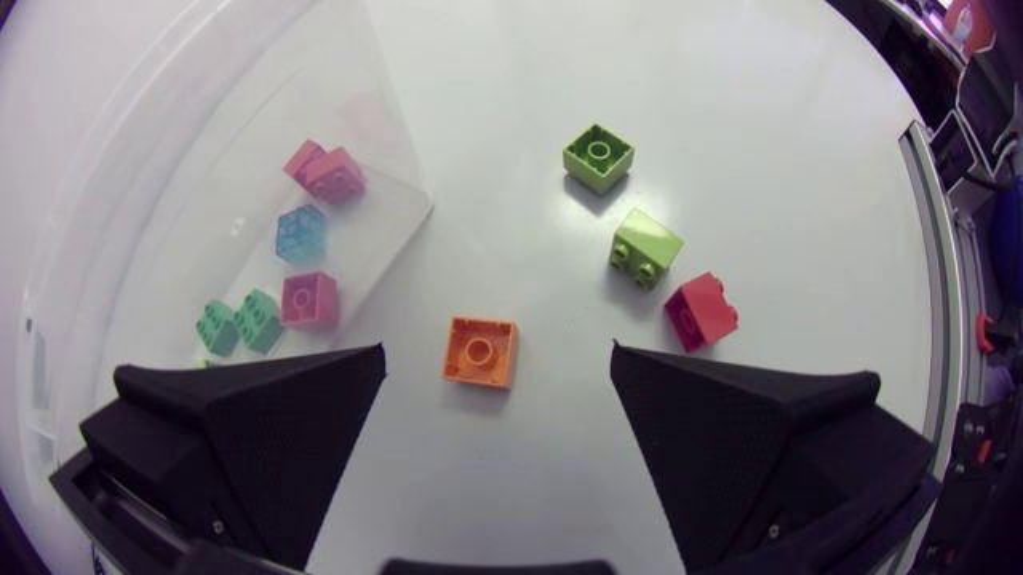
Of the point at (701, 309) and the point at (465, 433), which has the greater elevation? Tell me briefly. It's the point at (701, 309).
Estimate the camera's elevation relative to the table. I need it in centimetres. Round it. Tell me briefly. The camera is at 19 cm.
